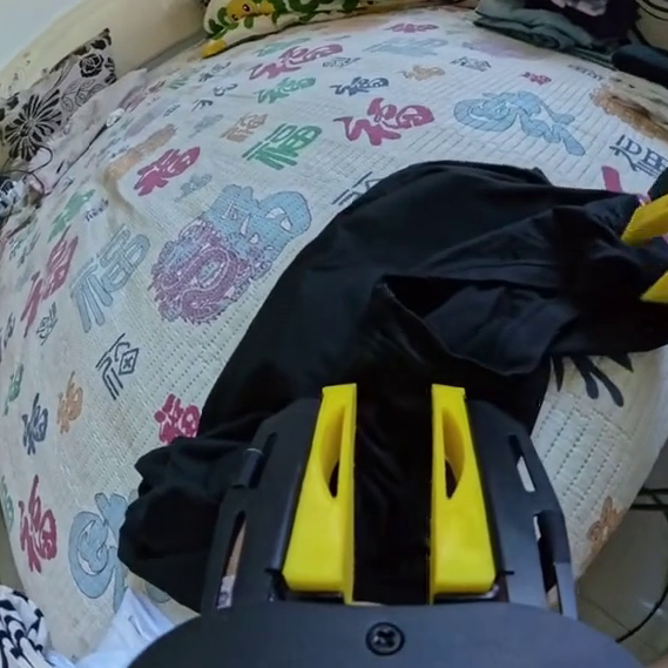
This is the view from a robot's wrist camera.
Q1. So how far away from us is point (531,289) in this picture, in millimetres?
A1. Approximately 254 millimetres.

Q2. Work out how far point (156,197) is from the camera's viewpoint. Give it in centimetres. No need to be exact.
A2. Around 56 centimetres.

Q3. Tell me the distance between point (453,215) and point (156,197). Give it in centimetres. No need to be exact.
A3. That's roughly 53 centimetres.

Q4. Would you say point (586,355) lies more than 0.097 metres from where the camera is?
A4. yes

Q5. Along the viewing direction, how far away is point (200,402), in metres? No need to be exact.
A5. Point (200,402) sits about 0.33 metres away.

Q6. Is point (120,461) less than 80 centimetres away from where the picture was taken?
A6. yes

